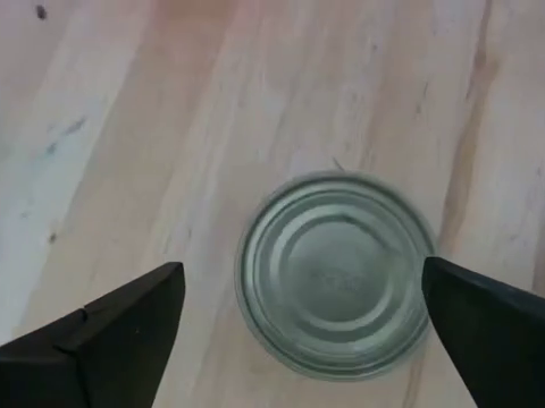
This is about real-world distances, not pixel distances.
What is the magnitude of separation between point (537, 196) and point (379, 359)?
0.380ft

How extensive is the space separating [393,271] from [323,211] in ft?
0.148

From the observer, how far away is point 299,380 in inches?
6.65

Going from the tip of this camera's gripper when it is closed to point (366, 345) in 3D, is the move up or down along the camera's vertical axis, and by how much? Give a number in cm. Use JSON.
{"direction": "down", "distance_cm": 4.6}

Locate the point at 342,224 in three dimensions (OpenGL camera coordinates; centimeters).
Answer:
(3.5, -1.1, -18.6)

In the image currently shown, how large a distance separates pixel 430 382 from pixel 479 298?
109 millimetres

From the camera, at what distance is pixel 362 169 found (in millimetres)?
193

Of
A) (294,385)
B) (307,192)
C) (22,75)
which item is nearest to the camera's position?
(294,385)

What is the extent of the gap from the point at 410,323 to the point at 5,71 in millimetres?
262

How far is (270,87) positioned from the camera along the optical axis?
0.675 feet

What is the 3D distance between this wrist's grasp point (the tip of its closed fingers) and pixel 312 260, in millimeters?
74

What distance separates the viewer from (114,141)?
0.200 m

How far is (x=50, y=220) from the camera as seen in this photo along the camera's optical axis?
189 mm

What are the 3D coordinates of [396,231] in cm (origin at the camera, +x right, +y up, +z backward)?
(6.2, -1.4, -18.5)

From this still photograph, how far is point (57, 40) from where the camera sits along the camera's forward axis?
0.216 metres

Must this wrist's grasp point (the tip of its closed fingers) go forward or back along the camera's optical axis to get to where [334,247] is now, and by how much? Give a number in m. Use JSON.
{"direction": "forward", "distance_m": 0.074}

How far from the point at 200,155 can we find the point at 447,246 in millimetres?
135

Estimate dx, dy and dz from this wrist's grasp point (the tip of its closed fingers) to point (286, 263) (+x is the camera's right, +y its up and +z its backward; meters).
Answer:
(-0.002, -0.009, -0.073)

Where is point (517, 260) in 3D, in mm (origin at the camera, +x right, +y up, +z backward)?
(120, -28, -180)

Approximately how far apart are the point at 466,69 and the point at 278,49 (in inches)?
4.15

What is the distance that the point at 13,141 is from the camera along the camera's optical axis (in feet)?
0.658

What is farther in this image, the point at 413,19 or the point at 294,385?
the point at 413,19

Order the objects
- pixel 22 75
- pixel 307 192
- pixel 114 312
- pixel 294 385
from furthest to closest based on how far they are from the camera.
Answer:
pixel 22 75 → pixel 307 192 → pixel 294 385 → pixel 114 312

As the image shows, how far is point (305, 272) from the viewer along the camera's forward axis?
18.1 centimetres

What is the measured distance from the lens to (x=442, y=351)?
0.171 meters

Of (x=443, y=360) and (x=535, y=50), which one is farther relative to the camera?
(x=535, y=50)
